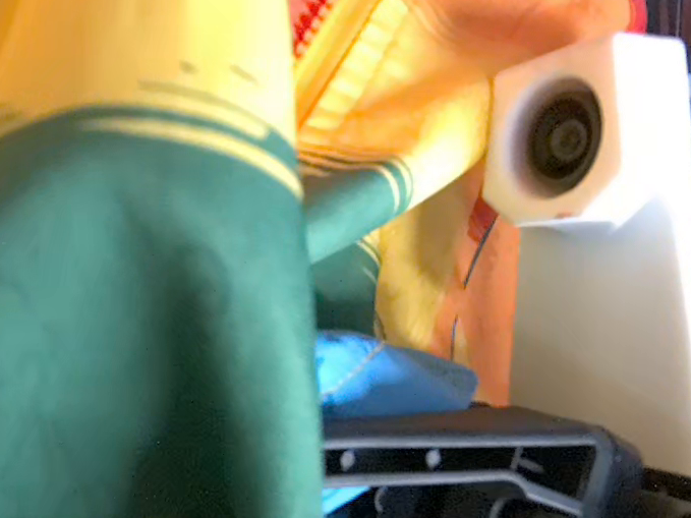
Question: How far is the point at (474, 61) to the point at (2, 326)? Use mm. A rough figure will do. Number only.
Answer: 138

Question: Does the point at (574, 12) sit beyond the 110 millimetres mark from the camera? Return a boolean.
Answer: true

Question: Depth of the point at (285, 443) from the viewer? Use mm. A rough figure will do. Number only.
Answer: 75

